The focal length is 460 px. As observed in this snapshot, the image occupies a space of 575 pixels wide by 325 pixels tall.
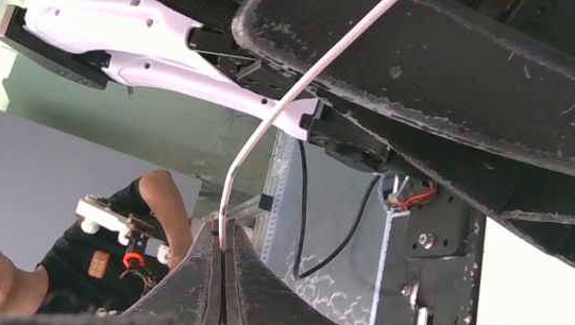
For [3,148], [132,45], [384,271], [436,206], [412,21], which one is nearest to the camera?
[412,21]

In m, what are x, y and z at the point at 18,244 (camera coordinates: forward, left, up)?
(1.808, 1.145, -0.351)

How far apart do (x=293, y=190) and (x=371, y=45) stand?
0.721m

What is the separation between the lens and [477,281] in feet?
1.253

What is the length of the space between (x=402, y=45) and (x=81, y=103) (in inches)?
90.65

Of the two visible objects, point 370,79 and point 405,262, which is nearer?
point 370,79

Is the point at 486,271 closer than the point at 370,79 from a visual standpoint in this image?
No

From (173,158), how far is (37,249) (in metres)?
0.836

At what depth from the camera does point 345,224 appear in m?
0.593

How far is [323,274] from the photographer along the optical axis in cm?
60.0

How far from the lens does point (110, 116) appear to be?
2.182m

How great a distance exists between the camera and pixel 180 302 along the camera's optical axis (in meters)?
0.080

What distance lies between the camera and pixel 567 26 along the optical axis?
0.111m

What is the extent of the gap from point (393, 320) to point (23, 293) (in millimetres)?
851

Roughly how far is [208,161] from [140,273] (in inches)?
52.91

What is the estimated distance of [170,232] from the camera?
1.072 m

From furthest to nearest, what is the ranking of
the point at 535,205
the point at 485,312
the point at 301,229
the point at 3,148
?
the point at 3,148 → the point at 301,229 → the point at 485,312 → the point at 535,205

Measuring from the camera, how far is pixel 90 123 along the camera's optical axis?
2.247m

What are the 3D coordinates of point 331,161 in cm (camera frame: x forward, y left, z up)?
(69.9, -6.2, 0.0)

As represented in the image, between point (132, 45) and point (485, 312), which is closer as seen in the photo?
point (132, 45)

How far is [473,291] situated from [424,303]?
5.3cm

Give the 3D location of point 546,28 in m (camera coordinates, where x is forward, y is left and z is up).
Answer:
(0.110, -0.057, 0.030)

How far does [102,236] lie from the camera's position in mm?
1121
